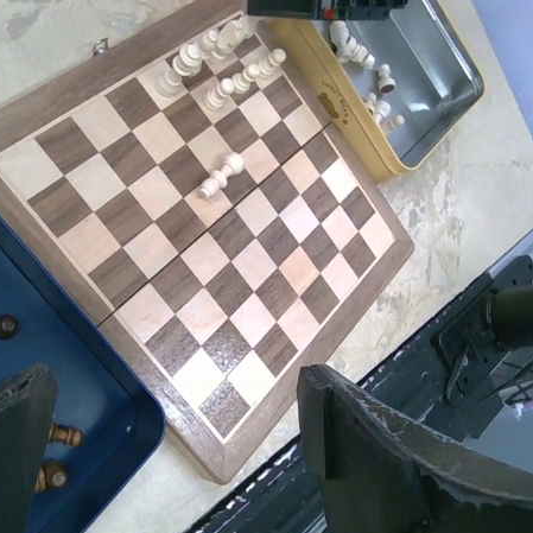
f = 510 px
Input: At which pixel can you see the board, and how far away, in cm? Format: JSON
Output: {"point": [240, 319], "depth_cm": 37.8}
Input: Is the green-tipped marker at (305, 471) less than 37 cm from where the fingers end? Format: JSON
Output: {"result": null}
